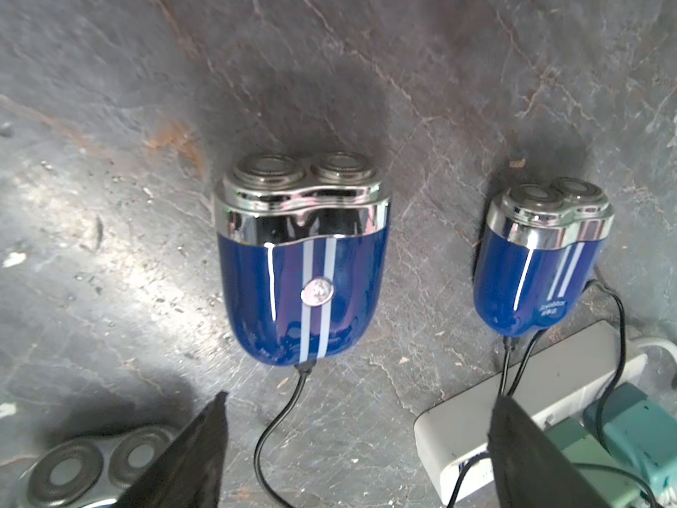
1. Compute the norm of the vector from the blue shaver at (303, 267) to the point at (518, 382).
~18.3 centimetres
2. What is the true 3D distance from the point at (215, 74) to the point at (80, 202)?
~5.5 centimetres
3. Work out how far the point at (336, 338) is from the point at (99, 265).
~8.2 centimetres
